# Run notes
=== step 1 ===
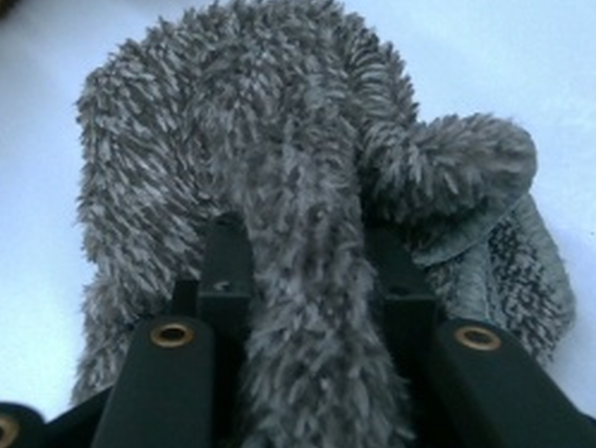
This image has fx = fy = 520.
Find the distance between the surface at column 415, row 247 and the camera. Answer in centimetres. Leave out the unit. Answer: 10.0
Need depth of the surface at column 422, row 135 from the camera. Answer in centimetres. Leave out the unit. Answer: 9.7
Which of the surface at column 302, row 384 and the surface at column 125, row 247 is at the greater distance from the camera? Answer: surface at column 125, row 247
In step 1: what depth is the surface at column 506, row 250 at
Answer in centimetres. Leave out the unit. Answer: 12.1
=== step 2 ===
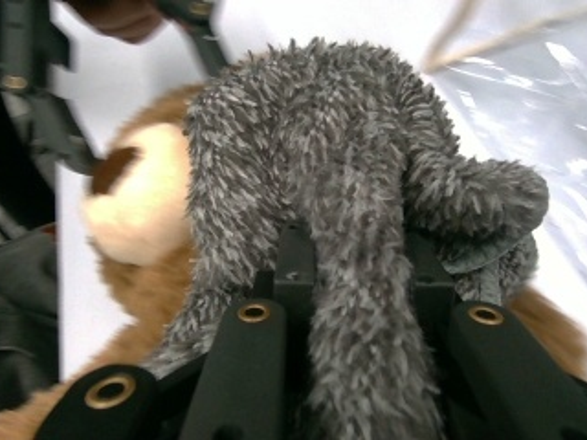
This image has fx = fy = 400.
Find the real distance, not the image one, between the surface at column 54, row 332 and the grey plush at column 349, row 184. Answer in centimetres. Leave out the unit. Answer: 36.5
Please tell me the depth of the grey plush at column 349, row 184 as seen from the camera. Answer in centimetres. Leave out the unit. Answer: 8.4
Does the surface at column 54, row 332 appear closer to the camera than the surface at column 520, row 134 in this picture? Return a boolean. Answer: False
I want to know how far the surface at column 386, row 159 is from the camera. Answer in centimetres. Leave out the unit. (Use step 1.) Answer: 9.3
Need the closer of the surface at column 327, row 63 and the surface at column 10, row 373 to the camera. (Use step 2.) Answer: surface at column 327, row 63
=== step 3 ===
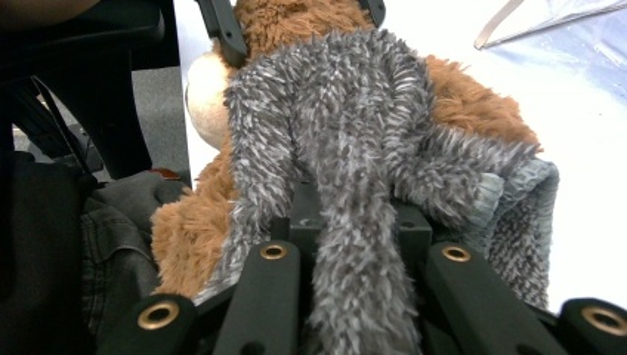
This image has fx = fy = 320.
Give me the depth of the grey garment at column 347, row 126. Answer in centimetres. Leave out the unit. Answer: 8.9
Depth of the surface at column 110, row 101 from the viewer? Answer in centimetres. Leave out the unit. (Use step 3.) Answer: 42.1
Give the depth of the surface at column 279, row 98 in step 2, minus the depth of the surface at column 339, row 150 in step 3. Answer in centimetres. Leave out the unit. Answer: 2.6
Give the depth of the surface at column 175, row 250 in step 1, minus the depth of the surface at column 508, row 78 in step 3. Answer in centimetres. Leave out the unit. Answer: -20.5
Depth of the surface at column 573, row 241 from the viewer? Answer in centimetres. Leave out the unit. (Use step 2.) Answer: 22.8
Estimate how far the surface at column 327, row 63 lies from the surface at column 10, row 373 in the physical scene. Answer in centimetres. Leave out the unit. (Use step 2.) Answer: 31.8
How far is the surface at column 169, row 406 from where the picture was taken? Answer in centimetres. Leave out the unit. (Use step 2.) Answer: 6.3
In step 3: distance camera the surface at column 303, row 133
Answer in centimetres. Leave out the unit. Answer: 9.5
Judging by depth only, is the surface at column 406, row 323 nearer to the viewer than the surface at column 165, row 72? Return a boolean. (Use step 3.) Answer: True
